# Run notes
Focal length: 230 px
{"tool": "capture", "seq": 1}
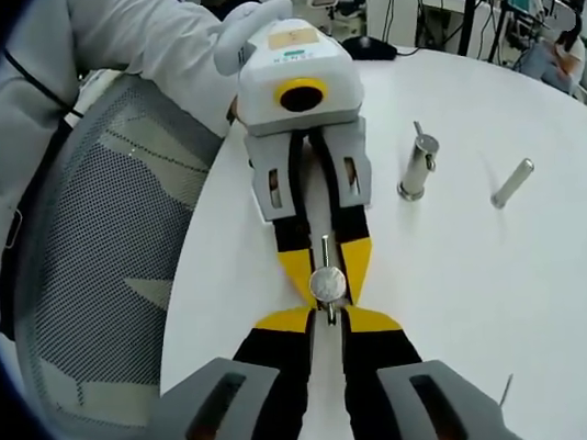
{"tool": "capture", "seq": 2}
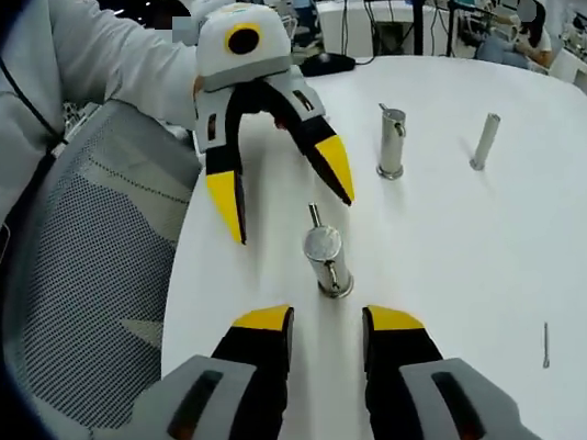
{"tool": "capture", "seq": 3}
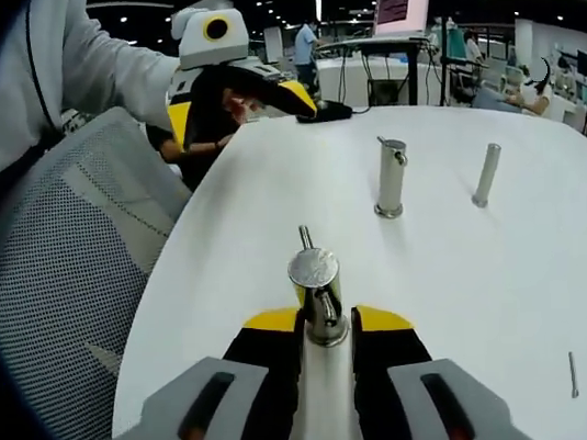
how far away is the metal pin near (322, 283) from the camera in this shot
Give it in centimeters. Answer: 8.4
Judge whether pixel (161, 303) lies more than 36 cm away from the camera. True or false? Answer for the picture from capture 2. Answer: false
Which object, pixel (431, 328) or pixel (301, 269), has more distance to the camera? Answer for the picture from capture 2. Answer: pixel (301, 269)
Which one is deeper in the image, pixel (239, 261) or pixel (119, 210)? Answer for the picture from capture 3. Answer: pixel (119, 210)
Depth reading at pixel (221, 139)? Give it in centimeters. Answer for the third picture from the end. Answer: 29.4
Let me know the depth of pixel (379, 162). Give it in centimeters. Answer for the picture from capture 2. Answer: 21.5
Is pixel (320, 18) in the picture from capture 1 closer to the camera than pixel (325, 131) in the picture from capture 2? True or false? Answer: false
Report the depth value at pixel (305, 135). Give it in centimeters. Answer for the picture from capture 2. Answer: 15.3
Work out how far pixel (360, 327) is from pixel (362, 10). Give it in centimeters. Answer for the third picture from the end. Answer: 372.9
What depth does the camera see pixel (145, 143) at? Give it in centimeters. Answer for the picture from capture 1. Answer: 22.7
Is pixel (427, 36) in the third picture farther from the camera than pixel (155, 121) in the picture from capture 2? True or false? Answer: true
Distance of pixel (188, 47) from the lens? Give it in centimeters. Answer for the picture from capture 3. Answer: 16.5
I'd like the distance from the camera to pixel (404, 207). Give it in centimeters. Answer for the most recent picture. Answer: 19.3
